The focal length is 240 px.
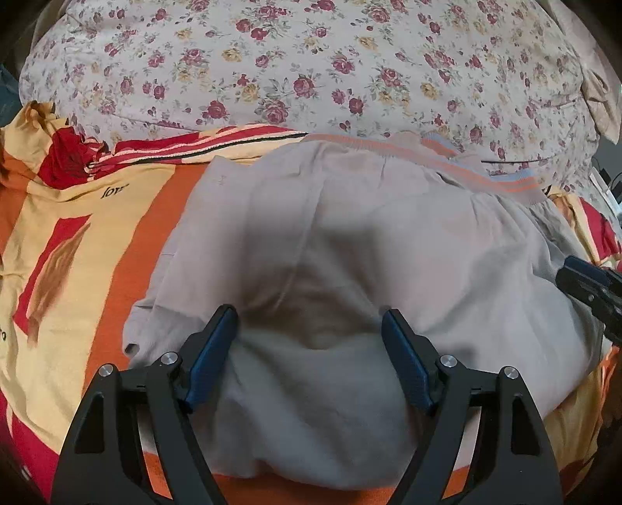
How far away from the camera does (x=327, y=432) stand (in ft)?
0.254

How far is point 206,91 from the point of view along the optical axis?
23.0 centimetres

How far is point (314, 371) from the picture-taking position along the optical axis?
9.3cm

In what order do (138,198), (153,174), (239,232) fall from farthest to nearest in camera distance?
(153,174) → (138,198) → (239,232)

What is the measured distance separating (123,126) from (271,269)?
33.7 centimetres

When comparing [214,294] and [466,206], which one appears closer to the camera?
[214,294]

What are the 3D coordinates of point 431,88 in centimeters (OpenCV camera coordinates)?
(16.9, -22.7, 23.7)

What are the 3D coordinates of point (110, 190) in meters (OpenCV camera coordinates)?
(-0.241, -0.079, 0.211)

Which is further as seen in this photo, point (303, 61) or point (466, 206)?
point (303, 61)

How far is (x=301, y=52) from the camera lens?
0.219 m

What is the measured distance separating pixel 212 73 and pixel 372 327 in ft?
1.063

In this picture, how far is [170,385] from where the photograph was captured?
0.059 m

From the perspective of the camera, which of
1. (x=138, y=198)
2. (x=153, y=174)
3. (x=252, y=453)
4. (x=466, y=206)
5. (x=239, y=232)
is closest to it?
(x=252, y=453)

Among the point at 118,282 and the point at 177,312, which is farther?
the point at 118,282

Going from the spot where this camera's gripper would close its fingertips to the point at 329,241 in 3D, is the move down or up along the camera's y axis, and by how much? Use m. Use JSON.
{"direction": "up", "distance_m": 0.042}

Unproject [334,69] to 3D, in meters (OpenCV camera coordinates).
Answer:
(0.032, -0.227, 0.230)

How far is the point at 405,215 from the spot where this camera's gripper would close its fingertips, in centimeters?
8.4

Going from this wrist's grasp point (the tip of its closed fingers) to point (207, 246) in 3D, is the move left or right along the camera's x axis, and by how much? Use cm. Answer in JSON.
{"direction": "left", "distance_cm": 5.4}

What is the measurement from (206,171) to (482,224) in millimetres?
232

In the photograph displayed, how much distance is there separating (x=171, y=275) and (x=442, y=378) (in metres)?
0.131

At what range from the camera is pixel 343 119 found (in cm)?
26.1

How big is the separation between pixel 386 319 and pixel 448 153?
0.851 feet

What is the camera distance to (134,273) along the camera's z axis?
0.139m

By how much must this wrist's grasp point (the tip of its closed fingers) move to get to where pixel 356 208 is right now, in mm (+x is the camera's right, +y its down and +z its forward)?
(28, -62, 5)

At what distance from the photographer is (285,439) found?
7.5cm

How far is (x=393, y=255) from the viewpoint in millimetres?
123

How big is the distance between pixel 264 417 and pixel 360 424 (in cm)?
4.0
